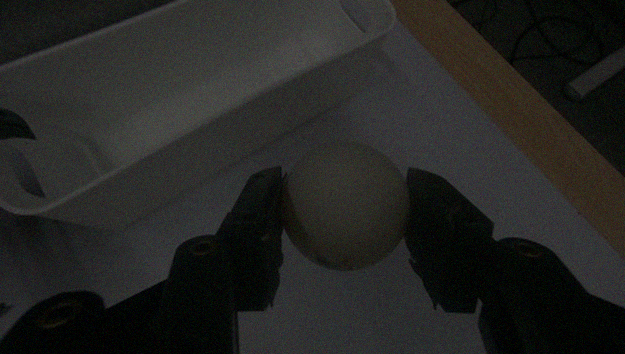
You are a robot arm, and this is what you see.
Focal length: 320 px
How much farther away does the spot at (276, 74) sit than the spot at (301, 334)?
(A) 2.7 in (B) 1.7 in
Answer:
(A) 2.7 in
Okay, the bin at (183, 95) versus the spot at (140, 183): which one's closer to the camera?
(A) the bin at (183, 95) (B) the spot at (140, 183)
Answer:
(B) the spot at (140, 183)
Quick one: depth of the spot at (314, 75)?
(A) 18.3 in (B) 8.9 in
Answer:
(B) 8.9 in
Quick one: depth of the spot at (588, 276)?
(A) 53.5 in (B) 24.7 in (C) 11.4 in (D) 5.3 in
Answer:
(C) 11.4 in
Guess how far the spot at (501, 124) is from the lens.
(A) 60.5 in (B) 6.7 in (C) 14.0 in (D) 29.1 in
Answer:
(C) 14.0 in
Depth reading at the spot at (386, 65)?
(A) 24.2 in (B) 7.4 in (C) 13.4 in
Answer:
(C) 13.4 in
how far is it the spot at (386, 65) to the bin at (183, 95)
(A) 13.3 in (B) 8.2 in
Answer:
(B) 8.2 in
